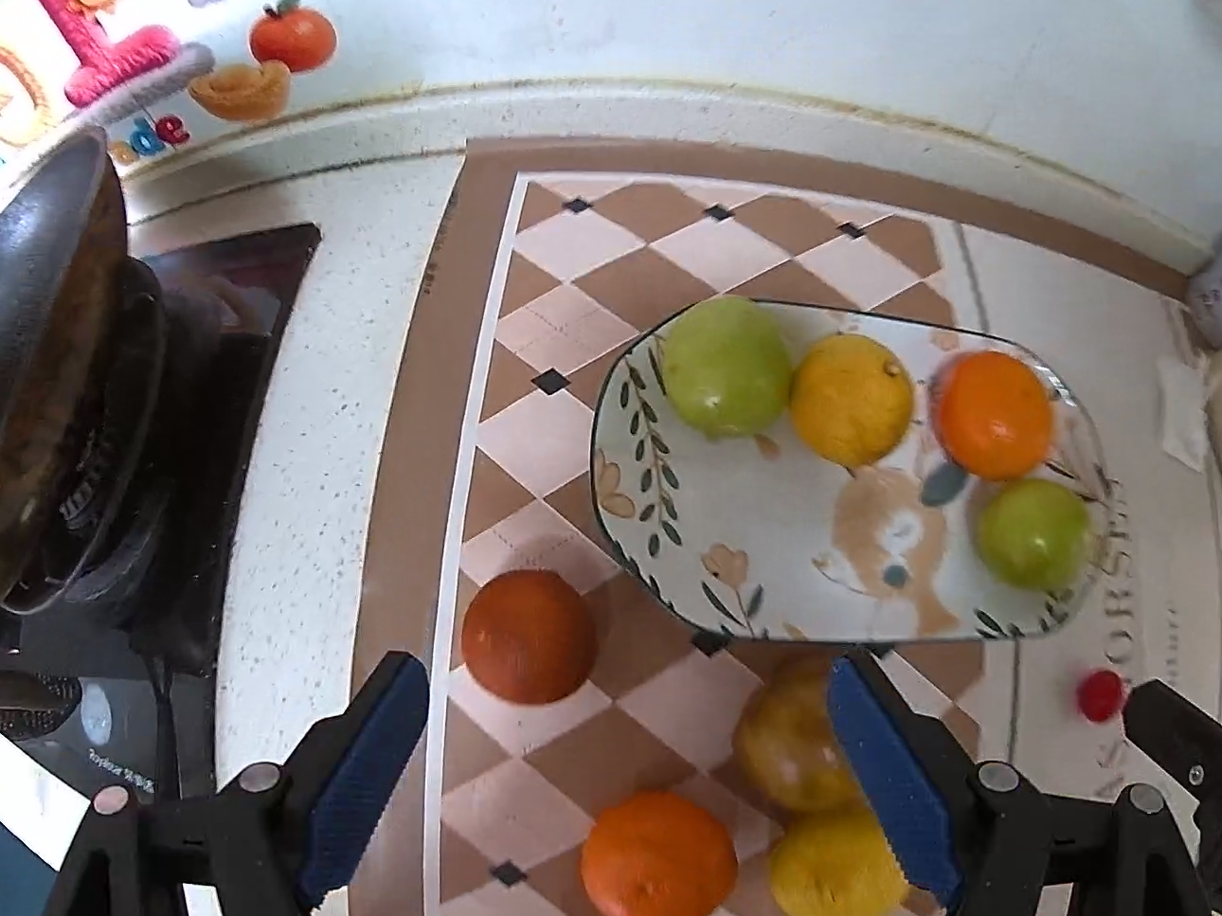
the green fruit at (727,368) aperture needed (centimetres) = 5.3
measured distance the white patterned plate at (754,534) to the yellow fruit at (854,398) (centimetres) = 7.6
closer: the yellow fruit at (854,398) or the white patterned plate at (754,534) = yellow fruit
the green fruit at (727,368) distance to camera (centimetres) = 22.6
